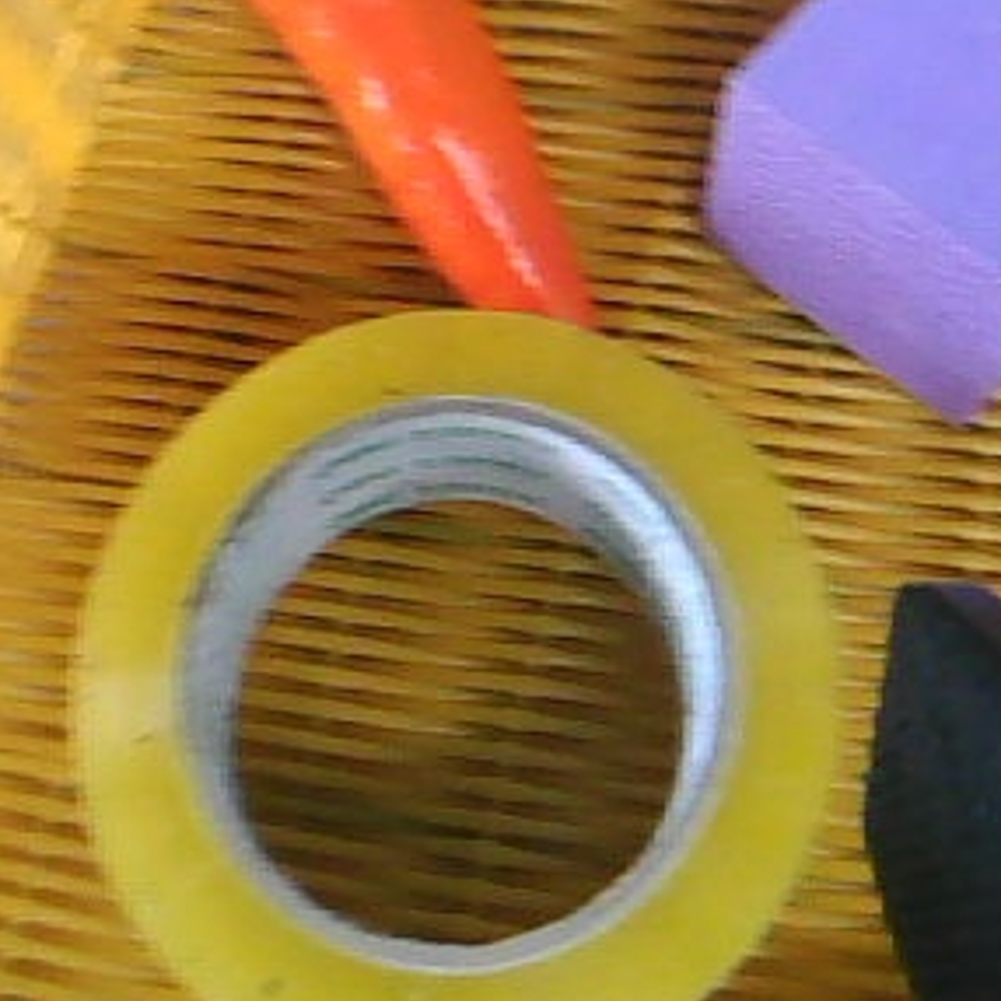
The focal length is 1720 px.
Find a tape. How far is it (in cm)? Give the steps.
Pixel: (418, 407)
Edge pixels: (78, 703), (831, 703)
Apparent size = 831 - 78 = 753 px
Actual size ~ 10.7 cm
Depth = focal length * actual size / apparent size = 1720 * 10.7 / 753 = 24.4 cm
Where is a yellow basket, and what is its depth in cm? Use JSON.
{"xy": [12, 194], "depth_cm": 32.2}
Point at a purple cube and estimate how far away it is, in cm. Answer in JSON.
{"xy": [953, 141], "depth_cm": 26.4}
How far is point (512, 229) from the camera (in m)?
0.304
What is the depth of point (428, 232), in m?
0.310
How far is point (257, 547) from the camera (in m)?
0.266
